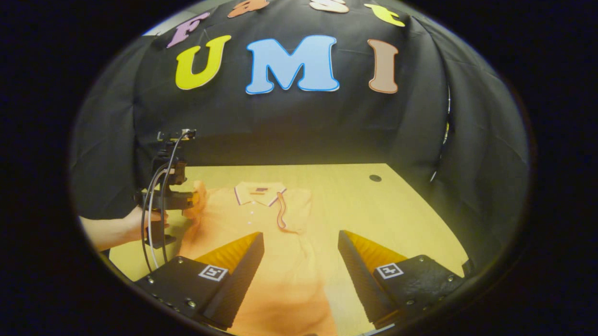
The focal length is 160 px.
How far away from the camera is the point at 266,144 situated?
23.85 inches

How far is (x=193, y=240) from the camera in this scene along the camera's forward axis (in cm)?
26.5

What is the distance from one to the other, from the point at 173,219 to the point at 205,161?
0.381 m

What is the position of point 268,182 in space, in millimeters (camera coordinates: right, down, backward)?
(-106, 59, -535)

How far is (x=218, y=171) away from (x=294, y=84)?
502 mm

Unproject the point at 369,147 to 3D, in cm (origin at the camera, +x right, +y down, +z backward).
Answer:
(31.4, -10.7, -63.2)

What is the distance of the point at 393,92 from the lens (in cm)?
47.6

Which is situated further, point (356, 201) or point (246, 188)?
point (246, 188)

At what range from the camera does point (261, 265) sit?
0.239m

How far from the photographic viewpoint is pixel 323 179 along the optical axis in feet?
1.827

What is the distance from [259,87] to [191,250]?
0.613 metres

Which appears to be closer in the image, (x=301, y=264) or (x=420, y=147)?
(x=301, y=264)

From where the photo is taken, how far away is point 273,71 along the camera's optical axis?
45.3cm

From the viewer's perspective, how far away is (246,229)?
328 millimetres

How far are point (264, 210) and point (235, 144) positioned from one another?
361 mm

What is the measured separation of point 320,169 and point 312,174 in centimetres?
5.4

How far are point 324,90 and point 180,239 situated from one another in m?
0.695

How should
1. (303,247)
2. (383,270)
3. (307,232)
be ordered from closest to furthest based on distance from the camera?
(383,270)
(303,247)
(307,232)

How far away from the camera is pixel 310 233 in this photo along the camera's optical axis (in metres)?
0.327

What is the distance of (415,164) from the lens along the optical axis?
58.5 cm

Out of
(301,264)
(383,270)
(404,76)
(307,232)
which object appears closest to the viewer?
(383,270)

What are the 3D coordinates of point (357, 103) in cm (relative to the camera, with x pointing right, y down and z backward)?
(22.7, -28.5, -51.8)

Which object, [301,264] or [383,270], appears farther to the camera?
[301,264]
